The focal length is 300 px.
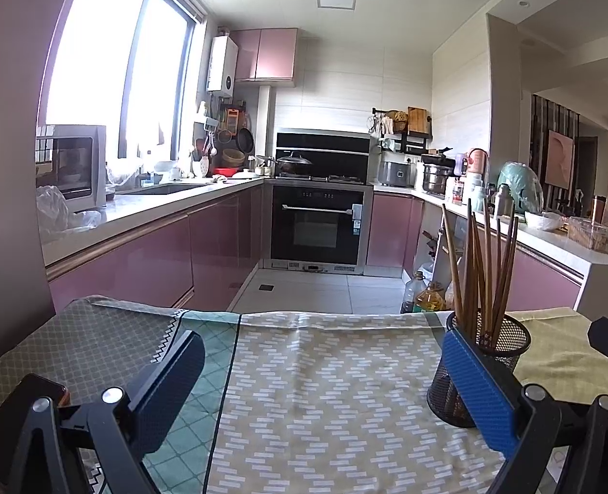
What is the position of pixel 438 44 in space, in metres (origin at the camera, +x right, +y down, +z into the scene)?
(1.261, -1.960, 2.150)

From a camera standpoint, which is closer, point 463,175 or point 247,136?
point 463,175

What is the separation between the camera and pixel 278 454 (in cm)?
20.4

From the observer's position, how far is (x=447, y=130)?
2.239 meters

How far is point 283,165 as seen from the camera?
251.6 cm

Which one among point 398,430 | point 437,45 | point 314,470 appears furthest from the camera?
point 437,45

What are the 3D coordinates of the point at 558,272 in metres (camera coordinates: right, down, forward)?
(0.748, 0.077, 0.638)

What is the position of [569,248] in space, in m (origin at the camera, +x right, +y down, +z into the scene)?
(0.806, 0.005, 0.636)

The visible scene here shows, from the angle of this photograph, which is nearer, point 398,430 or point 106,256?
point 398,430

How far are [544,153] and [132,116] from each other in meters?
4.137

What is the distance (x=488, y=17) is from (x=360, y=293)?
7.601 feet

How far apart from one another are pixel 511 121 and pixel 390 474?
209.4cm

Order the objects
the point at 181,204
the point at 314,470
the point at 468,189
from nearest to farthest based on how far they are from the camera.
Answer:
the point at 314,470
the point at 181,204
the point at 468,189

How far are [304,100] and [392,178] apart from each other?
1.174 metres

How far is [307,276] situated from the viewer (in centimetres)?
247.5

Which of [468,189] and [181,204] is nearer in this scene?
[181,204]

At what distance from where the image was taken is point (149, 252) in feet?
2.681

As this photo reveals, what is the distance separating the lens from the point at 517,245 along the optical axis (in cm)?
87.9

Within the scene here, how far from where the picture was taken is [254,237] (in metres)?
2.315

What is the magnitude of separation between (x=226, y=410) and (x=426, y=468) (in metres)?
0.190

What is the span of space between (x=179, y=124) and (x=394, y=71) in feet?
6.960

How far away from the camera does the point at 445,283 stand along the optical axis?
5.556 feet

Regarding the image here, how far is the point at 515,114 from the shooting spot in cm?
146.0
